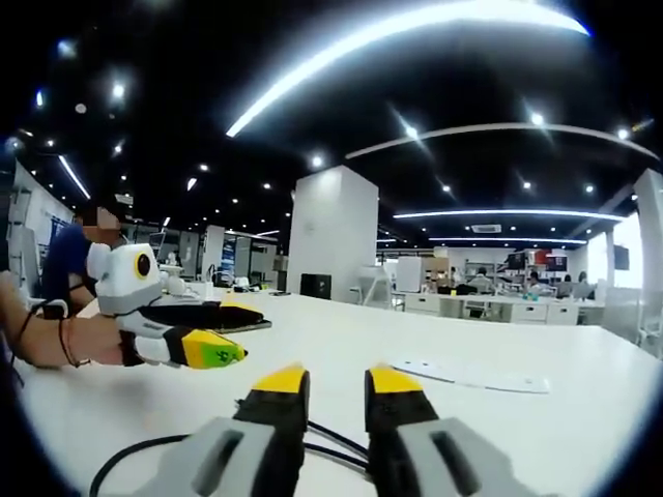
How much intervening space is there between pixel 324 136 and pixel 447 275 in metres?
2.502

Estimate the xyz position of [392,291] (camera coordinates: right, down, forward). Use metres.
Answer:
(0.708, 0.328, 2.586)

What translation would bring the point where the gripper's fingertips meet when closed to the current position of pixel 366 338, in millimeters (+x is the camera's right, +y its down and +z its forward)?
(72, 135, 413)

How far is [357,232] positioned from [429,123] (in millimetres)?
1925

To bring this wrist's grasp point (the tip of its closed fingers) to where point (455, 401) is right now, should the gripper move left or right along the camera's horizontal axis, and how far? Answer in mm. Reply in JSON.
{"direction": "right", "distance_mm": 151}

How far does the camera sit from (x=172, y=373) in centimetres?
21.8

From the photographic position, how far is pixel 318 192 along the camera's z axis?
3260mm

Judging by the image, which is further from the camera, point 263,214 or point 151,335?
point 263,214

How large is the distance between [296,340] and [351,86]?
93.20 inches

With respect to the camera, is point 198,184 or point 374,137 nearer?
point 374,137

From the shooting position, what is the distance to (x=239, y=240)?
5.109 meters

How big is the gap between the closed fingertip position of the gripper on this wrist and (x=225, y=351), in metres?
0.088

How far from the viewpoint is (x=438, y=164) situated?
117.23 inches

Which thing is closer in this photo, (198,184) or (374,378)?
(374,378)

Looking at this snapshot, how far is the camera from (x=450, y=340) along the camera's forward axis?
51.2 cm

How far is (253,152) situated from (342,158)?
4.633 ft

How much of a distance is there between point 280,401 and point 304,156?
3.537m

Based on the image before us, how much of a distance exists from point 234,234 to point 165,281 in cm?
463.3

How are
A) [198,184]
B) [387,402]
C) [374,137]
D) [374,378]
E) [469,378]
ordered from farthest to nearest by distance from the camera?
[198,184]
[374,137]
[469,378]
[374,378]
[387,402]

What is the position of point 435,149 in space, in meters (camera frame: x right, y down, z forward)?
(1.493, -1.691, 2.638)

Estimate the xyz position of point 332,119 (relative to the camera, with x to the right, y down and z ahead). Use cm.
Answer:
(-2.4, -178.2, 225.6)

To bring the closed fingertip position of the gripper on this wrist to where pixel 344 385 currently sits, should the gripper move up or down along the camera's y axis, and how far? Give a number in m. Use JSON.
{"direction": "down", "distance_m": 0.119}

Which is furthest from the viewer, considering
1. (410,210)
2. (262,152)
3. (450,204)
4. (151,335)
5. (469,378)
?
(410,210)

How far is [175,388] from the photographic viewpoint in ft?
0.611

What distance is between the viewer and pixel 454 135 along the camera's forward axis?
7.302ft

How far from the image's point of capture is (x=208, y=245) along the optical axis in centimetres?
475.3

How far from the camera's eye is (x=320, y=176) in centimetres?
327.4
